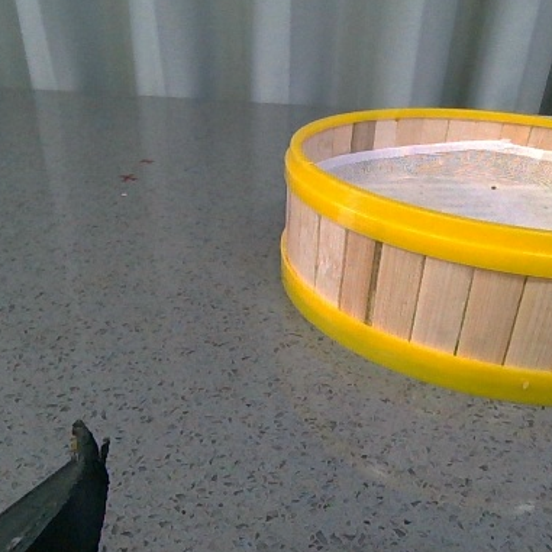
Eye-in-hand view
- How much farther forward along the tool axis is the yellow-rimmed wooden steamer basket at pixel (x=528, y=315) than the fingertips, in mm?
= 102
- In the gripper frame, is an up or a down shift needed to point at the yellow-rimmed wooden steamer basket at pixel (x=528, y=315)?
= down
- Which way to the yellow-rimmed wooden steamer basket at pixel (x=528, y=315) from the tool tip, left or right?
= right
